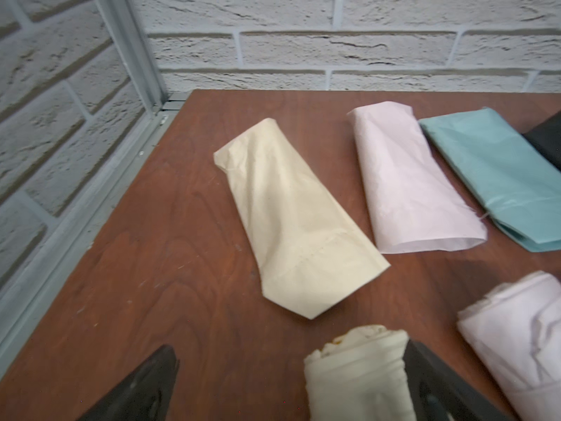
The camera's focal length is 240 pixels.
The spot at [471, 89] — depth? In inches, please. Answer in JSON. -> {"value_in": 15.0}
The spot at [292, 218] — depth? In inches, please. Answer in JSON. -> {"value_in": 6.9}
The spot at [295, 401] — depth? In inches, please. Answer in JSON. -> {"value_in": 5.2}
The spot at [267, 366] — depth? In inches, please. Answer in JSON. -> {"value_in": 5.7}
